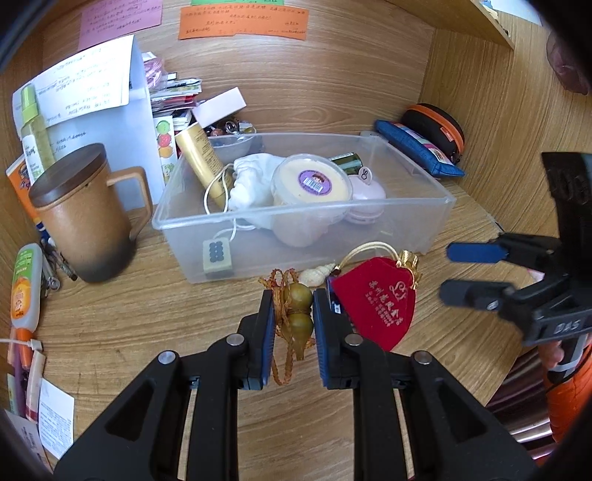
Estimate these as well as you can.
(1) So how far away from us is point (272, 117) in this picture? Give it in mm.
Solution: 367 millimeters
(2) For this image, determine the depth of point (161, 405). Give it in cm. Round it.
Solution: 4 centimeters
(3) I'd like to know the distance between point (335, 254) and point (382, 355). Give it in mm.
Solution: 131 millimeters
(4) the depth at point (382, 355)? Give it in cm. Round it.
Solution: 7 centimeters
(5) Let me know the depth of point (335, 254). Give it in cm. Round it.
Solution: 20 centimeters
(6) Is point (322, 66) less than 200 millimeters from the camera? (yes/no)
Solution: no
